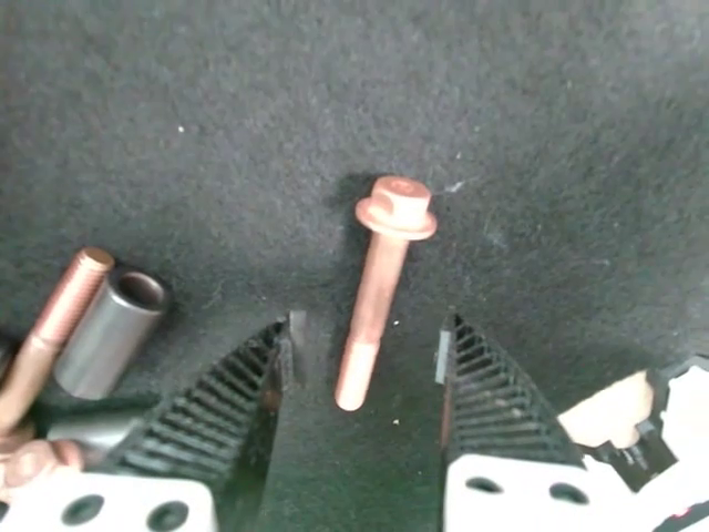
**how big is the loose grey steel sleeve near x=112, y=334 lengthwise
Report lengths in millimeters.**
approximately 41 millimeters

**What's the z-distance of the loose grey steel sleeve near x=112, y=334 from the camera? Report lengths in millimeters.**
approximately 137 millimeters

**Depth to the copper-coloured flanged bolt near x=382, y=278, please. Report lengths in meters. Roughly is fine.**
approximately 0.14 meters

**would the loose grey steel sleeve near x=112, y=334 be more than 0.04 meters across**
no

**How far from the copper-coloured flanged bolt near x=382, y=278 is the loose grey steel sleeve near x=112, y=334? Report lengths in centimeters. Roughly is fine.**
approximately 8 centimeters

